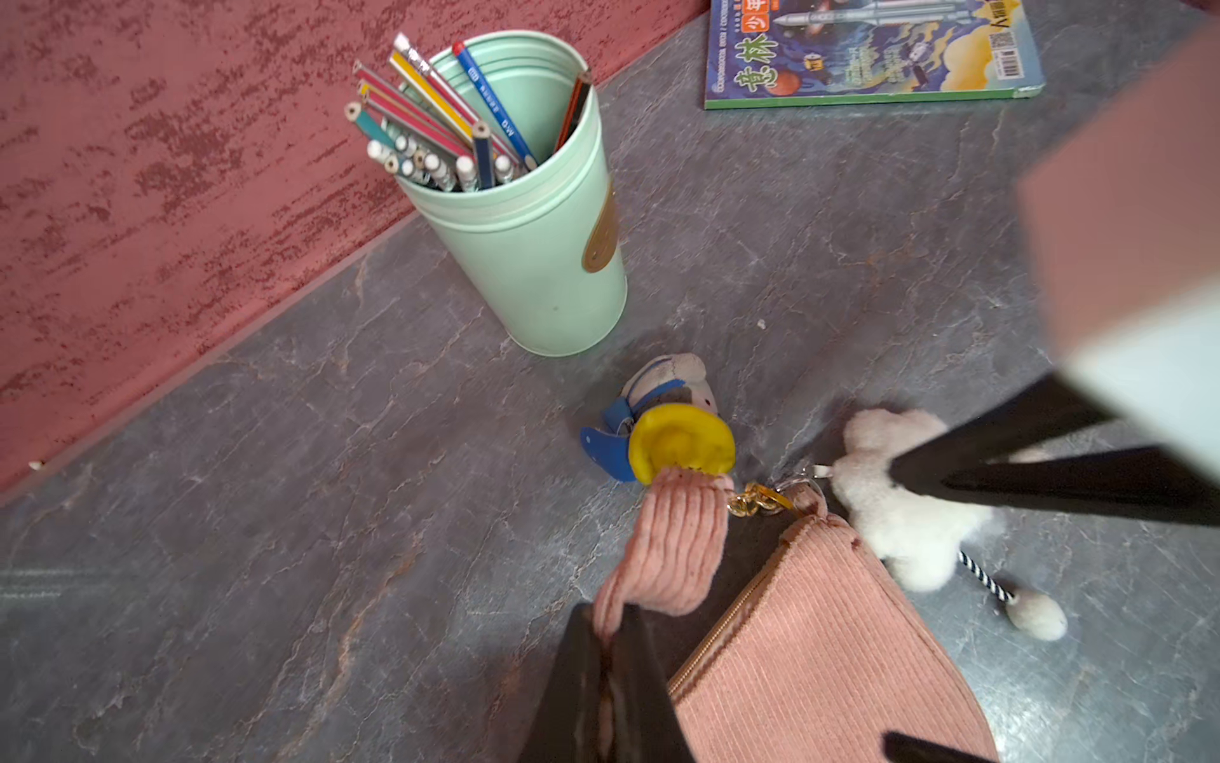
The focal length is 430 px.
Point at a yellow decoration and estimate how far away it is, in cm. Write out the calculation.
Location: (680, 435)
Edges: (628, 448), (730, 433)
Apparent span = √((730 - 628)² + (448 - 433)²) = 103 px
Real span ≈ 5.5 cm
Distance = focal length · real span / apparent span = 430 · 5.5 / 103 = 23.0 cm
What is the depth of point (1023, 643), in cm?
22.7
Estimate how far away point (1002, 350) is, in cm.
28.1
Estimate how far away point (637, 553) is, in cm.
8.9
